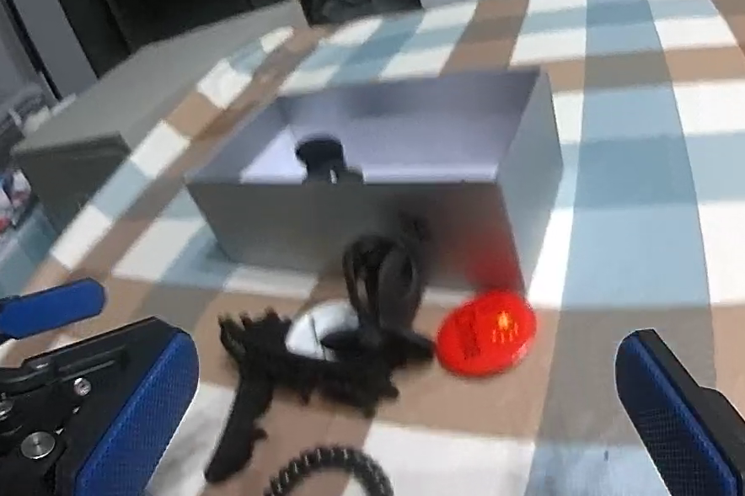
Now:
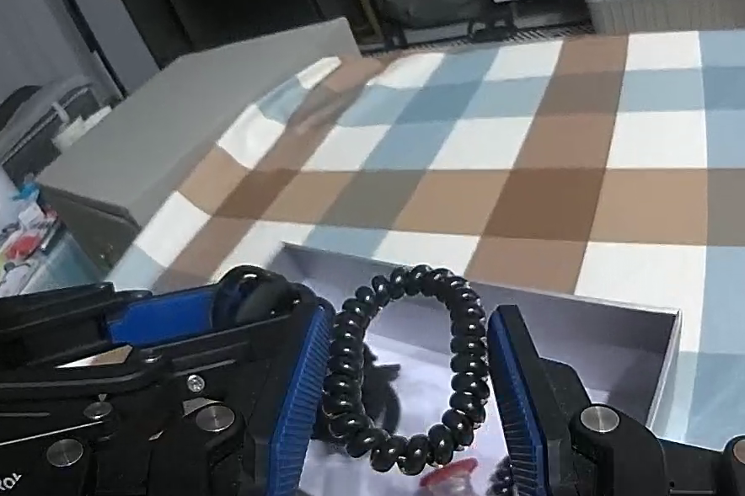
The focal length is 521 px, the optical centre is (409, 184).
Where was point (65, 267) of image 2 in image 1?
[34, 238]
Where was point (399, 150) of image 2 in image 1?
[350, 77]
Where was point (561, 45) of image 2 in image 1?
[477, 3]
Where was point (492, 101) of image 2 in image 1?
[420, 44]
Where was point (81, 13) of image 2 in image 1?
[28, 34]
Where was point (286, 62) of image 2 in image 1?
[249, 32]
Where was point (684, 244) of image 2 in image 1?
[566, 93]
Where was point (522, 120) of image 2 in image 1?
[443, 51]
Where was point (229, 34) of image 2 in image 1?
hidden
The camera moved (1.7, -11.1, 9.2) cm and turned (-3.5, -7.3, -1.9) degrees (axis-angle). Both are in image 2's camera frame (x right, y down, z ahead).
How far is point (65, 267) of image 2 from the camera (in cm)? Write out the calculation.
In image 1: (34, 238)
Lens distortion: too large to triangulate
Estimated depth ≈ 73.4 cm
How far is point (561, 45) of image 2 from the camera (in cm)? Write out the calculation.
In image 1: (477, 3)
Lens distortion: too large to triangulate
Estimated depth ≈ 45.7 cm
